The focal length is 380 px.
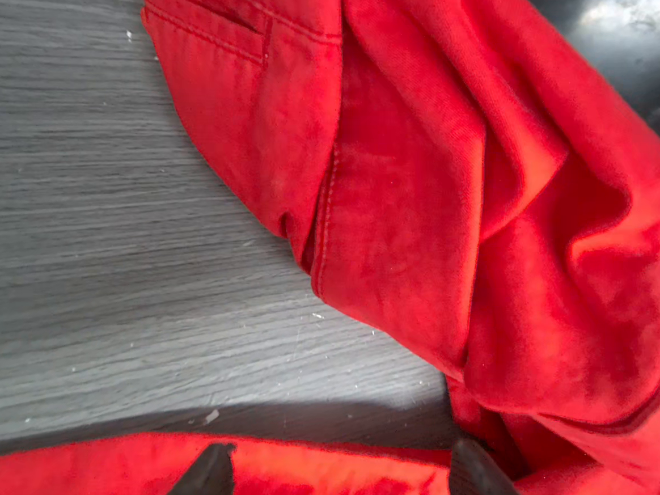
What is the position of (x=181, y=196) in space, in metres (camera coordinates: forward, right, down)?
(0.165, -0.064, -0.021)

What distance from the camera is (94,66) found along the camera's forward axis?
0.512ft

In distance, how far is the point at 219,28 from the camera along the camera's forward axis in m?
0.12

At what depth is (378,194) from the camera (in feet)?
0.38

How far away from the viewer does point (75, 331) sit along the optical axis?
14.9cm

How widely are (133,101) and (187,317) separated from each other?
8.8cm

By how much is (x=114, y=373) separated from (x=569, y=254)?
0.17m

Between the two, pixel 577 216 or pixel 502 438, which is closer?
pixel 577 216

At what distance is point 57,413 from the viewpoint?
5.76 inches

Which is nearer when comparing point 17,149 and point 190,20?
point 190,20

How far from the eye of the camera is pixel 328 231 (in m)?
0.13

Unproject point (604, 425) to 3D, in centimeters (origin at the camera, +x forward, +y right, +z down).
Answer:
(9.7, 7.1, 4.3)

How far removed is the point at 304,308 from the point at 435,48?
118 millimetres

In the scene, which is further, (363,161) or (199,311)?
(199,311)

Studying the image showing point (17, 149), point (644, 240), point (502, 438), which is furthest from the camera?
point (502, 438)

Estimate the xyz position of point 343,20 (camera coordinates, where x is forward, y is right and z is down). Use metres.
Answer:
(0.104, 0.004, -0.058)

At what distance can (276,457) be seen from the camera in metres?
0.16

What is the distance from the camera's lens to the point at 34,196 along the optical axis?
0.483 ft

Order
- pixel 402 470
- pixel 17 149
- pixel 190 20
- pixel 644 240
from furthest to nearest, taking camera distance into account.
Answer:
pixel 402 470 → pixel 17 149 → pixel 190 20 → pixel 644 240

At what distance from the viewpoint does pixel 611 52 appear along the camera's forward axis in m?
0.09

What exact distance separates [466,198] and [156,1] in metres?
0.12

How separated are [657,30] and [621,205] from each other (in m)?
0.04

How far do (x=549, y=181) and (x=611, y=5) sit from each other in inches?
1.48
